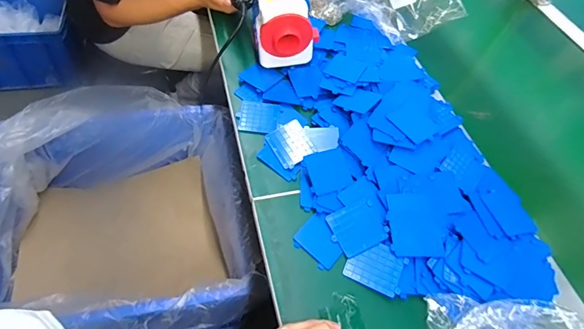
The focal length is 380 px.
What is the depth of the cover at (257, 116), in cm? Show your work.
Opposite edges: (235, 115), (280, 115)
True span ≈ 7.6 cm
Apparent span = 280 - 235 = 45 px
Distance from the camera = focal length · true span / apparent span = 380 · 7.6 / 45 = 64.2 cm
